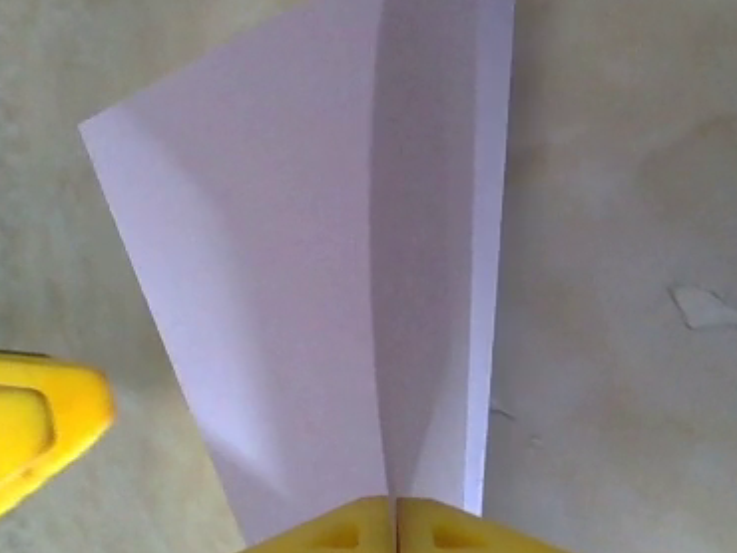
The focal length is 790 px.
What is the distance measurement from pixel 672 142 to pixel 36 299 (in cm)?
34.0

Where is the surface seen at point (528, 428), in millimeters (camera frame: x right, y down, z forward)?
(31, 30, 153)

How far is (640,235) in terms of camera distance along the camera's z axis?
0.131 meters

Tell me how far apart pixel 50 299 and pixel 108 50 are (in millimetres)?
129

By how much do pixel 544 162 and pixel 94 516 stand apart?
0.905 ft

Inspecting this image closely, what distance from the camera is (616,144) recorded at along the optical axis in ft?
0.438

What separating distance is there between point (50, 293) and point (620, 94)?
31.0cm

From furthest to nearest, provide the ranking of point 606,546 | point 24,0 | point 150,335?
point 24,0
point 150,335
point 606,546

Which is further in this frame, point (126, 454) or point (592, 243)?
point (126, 454)

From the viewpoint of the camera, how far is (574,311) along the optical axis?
0.469 feet

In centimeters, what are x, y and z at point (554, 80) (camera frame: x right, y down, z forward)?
(3.4, -3.6, 14.3)

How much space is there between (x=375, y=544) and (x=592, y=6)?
0.101m

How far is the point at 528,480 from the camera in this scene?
154mm

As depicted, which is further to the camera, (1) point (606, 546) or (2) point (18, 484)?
(2) point (18, 484)

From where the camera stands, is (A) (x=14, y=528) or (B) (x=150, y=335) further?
(A) (x=14, y=528)

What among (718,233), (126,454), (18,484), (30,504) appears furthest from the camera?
(30,504)

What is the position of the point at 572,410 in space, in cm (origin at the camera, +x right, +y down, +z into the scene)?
(3.8, 2.5, 14.5)

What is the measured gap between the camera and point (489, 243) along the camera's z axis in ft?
0.514

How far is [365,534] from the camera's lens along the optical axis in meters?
0.081

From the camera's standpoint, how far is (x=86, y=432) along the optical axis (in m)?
0.232

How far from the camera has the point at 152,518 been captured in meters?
0.295

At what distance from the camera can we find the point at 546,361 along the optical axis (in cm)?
14.9

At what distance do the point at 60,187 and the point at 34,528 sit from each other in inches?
7.21
